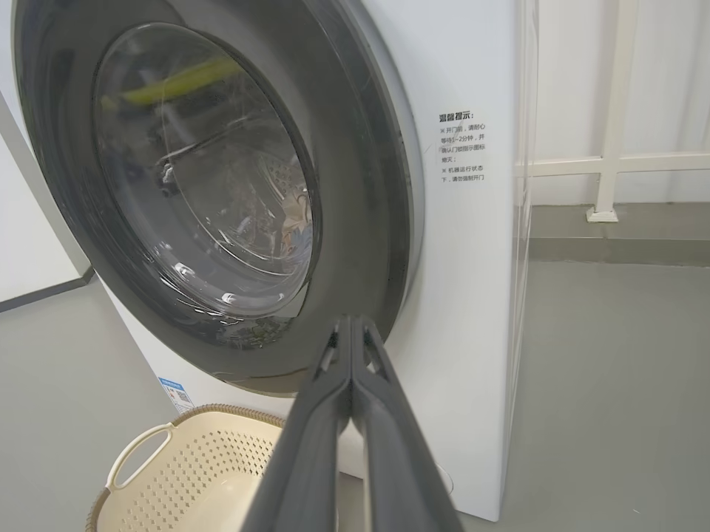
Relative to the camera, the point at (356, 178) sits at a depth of 9.2 inches.
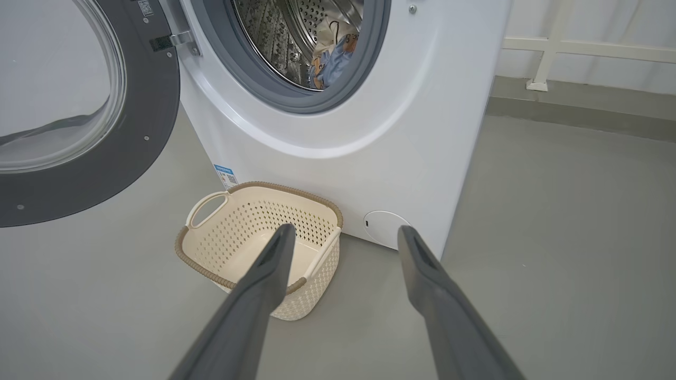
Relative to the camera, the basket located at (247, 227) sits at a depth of 23.6 inches.
